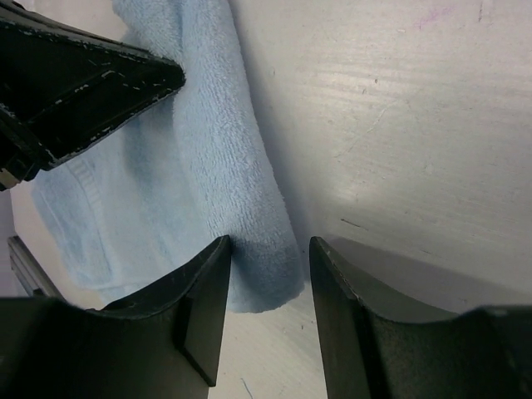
How far must the jaws travel forward to reach the level of the blue towel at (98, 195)? [millimeters] -> 115 millimeters.
am i left of the blue towel
(Y/N) -> N.
